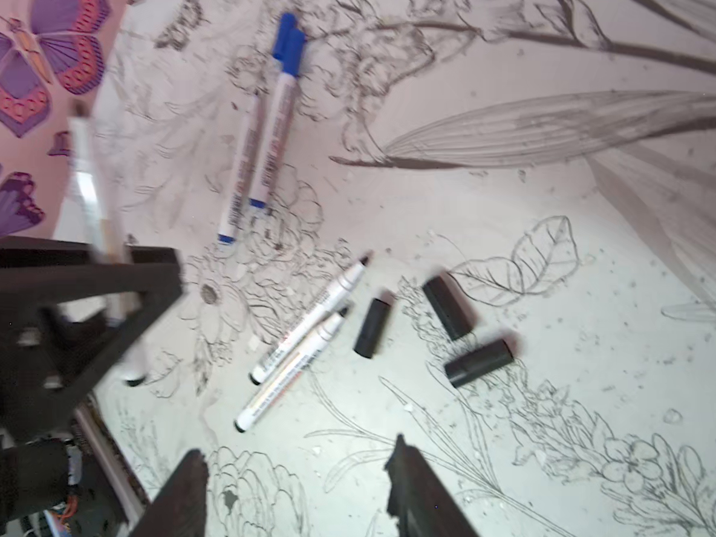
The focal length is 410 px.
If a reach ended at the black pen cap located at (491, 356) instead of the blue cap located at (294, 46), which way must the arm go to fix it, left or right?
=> left
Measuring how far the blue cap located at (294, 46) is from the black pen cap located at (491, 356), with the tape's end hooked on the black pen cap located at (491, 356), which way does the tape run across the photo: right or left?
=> left
